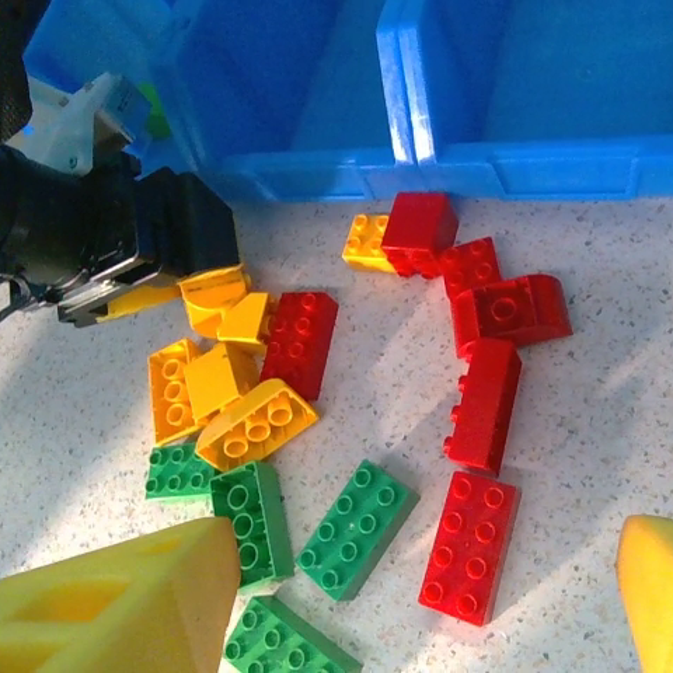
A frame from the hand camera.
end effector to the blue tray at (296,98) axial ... 391 millimetres
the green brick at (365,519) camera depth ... 272 millimetres
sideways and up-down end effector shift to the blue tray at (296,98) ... 97 millimetres left, then 54 millimetres up
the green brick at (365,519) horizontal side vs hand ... left
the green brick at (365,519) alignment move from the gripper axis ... 28 millimetres left, then 127 millimetres down
